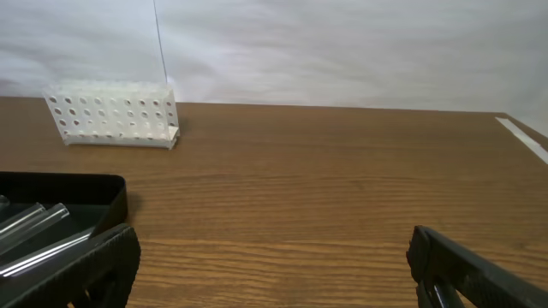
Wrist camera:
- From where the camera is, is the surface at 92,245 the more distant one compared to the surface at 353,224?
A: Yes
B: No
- B
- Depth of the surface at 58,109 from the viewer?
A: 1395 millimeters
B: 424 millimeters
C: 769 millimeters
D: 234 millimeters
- B
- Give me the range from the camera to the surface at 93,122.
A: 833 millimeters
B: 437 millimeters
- B
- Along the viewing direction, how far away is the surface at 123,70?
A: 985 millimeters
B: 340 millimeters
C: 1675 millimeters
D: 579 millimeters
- D
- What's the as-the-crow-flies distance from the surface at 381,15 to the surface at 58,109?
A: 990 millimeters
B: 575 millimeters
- B
